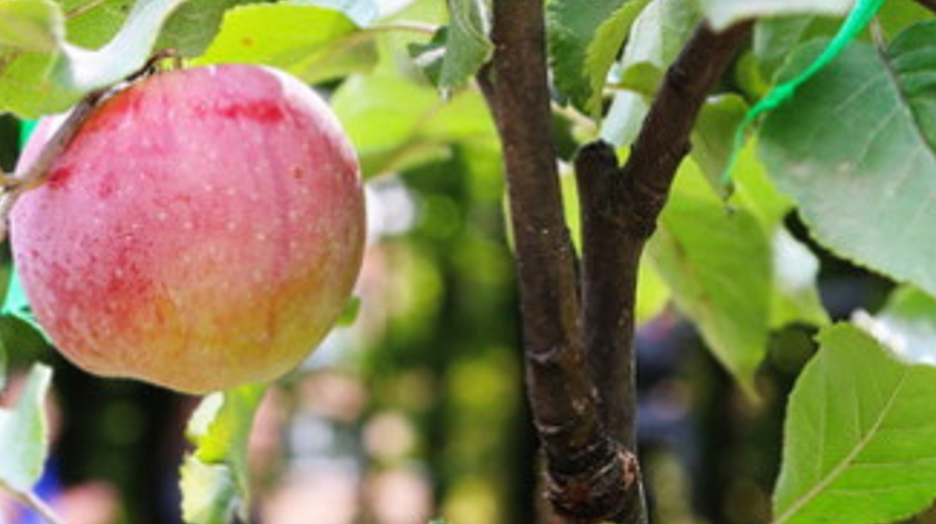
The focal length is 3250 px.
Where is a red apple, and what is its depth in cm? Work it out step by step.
Position in the image: (194, 231)
Edges: (38, 315), (349, 145)
Size in the image = sqrt((349 - 38)^2 + (315 - 145)^2) = 354 px
True size: about 7.0 cm
Depth = focal length * true size / size in the image = 3250 * 7.0 / 354 = 64.3 cm
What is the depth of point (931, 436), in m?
0.676
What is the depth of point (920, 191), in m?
0.582
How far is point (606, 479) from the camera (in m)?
0.659
